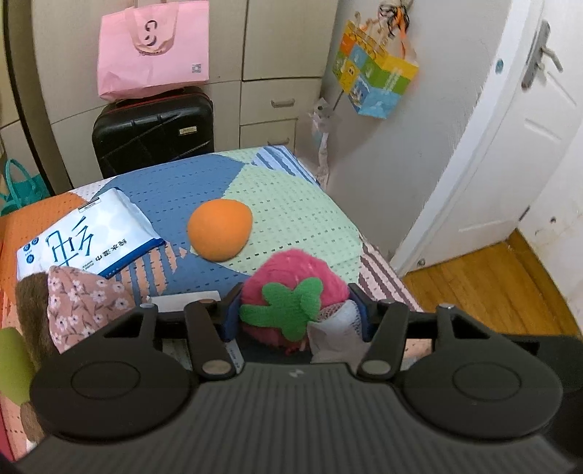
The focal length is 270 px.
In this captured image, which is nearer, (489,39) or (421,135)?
(489,39)

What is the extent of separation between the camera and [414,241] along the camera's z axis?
825mm

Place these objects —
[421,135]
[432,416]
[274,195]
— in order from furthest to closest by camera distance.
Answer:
1. [421,135]
2. [274,195]
3. [432,416]

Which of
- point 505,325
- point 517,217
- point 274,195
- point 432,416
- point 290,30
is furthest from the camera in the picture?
point 517,217

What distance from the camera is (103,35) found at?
445mm

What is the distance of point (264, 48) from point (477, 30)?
67.6cm

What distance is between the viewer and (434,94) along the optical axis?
556 mm

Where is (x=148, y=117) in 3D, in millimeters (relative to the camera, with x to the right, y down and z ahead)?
(-374, -277, 586)

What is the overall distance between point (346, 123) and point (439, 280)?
29.06 inches

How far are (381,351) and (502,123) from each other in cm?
75.8

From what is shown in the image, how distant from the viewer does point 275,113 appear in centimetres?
101.3

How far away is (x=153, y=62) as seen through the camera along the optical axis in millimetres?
545

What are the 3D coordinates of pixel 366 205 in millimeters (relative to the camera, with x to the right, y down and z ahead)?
(261, -72, 953)

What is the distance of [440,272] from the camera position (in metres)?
1.033

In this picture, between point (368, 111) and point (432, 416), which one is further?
point (368, 111)

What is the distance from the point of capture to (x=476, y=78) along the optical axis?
17.15 inches

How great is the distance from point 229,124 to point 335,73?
43.0cm

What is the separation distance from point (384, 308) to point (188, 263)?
13.4 centimetres

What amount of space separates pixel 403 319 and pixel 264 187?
0.187 meters

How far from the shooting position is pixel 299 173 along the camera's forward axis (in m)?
0.271

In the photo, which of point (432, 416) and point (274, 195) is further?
point (274, 195)

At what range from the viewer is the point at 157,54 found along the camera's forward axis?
53.9 centimetres

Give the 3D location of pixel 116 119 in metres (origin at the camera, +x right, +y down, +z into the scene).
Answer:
(-0.468, -0.279, 0.562)
